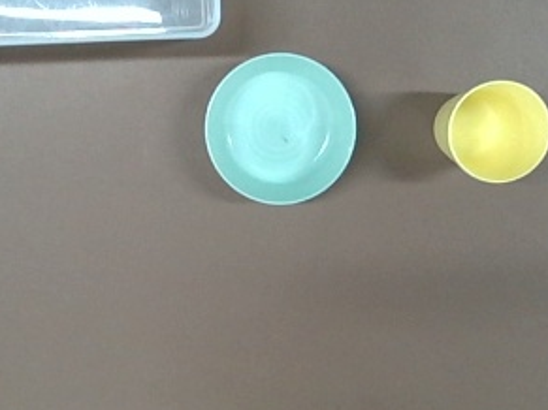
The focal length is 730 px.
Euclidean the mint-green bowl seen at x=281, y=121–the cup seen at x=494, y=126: 0.177 meters
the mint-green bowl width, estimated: 0.121 meters
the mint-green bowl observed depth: 0.618 meters
